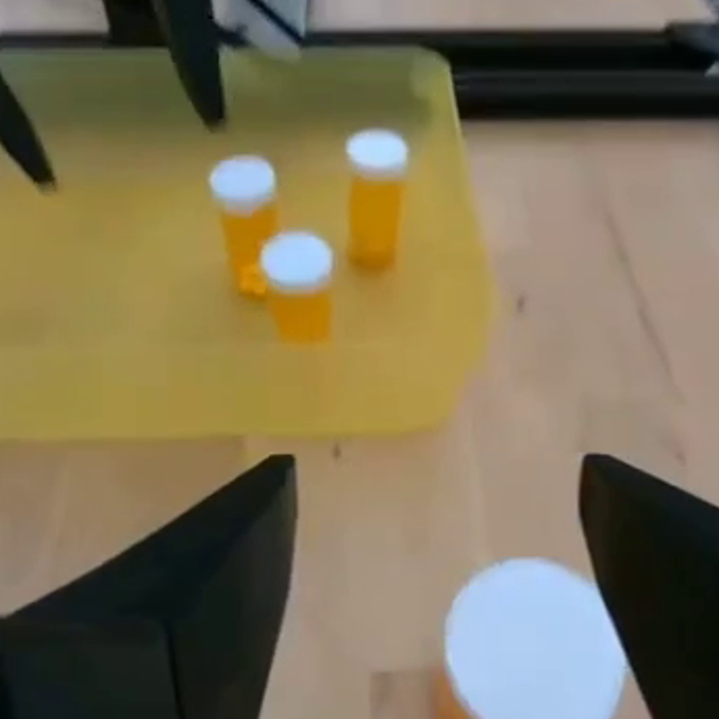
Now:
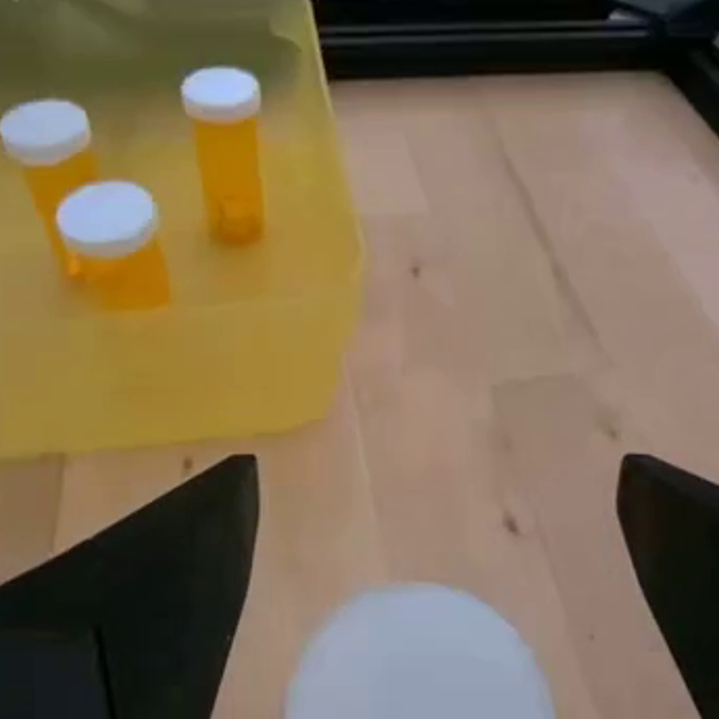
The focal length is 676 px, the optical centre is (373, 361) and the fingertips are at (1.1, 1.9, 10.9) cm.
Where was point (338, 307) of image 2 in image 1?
[473, 349]
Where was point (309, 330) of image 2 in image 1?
[448, 364]
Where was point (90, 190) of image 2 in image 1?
[279, 242]
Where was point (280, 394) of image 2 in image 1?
[413, 407]
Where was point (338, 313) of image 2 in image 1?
[472, 353]
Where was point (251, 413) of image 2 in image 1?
[385, 418]
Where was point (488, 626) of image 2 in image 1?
[582, 598]
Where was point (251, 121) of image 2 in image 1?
[399, 182]
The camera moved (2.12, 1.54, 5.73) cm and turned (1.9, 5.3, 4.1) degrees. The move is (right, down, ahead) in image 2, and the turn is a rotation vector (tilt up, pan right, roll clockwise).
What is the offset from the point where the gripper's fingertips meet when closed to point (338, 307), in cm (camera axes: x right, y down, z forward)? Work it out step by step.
Match in image 1: (473, 349)
Lens distortion: small
With the camera's turn undone = (473, 349) rotated by (-1.9, -5.3, -4.1) degrees = (410, 367)
Shift in x = 410 − 338 = 72 px
Pixels from centre = 410 − 373 = 37 px
Depth = (focal length × move right − pixels from centre × move ahead) ÷ shift = (676 × 2.12 − 37 × 5.73) ÷ 72 = (1433.12 − 212.01) ÷ 72 = 1221.11 ÷ 72 = 17.0 cm
Right of the camera = (x − centre x) × depth ÷ focal length = (338 − 373) × 17.0 ÷ 676 = -0.9 cm
Down from the camera = (y − centre y) × depth ÷ focal length = (307 − 361) × 17.0 ÷ 676 = -1.4 cm
From the fingertips = (right, down, depth) − fingertips = (-0.9, -1.4, 17.0) − (1.1, 1.9, 10.9) = (-2.0, -3.3, 6.1) cm
Would closing now pinch that exact spot? no
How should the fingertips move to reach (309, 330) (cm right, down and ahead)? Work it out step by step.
Match in image 1: (448, 364)
Lens distortion: small
With the camera's turn undone = (448, 364) rotated by (-1.9, -5.3, -4.1) degrees = (386, 383)
Shift in x = 386 − 309 = 77 px
Pixels from centre = 386 − 373 = 13 px
Depth = (focal length × move right − pixels from centre × move ahead) ÷ shift = (676 × 2.12 − 13 × 5.73) ÷ 77 = (1433.12 − 74.49) ÷ 77 = 1358.63 ÷ 77 = 17.6 cm
Right of the camera = (x − centre x) × depth ÷ focal length = (309 − 373) × 17.6 ÷ 676 = -1.7 cm
Down from the camera = (y − centre y) × depth ÷ focal length = (330 − 361) × 17.6 ÷ 676 = -0.8 cm
From the fingertips = (right, down, depth) − fingertips = (-1.7, -0.8, 17.6) − (1.1, 1.9, 10.9) = (-2.8, -2.7, 6.7) cm
Would closing now pinch that exact spot? no
